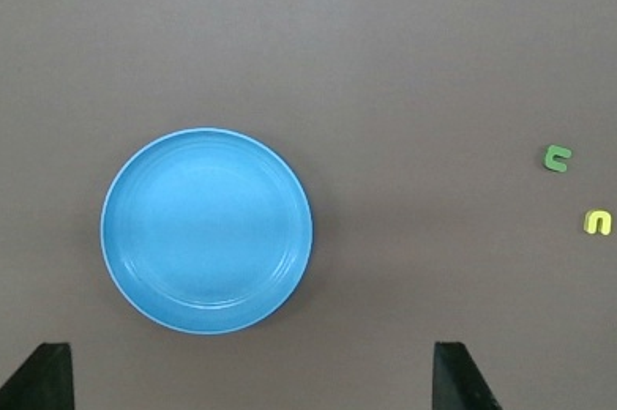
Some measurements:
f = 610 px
Distance from the fingertips to the round mid-blue plate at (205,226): 0.434 m.
